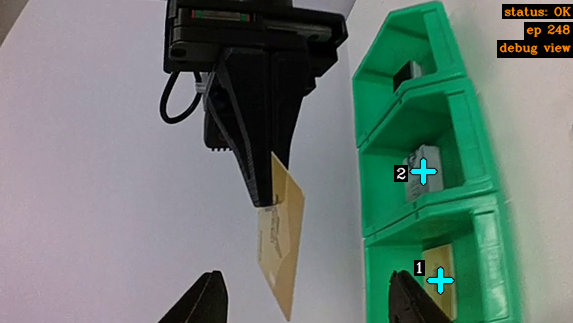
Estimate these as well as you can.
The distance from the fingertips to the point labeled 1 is 30cm.
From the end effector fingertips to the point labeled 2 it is 31cm.
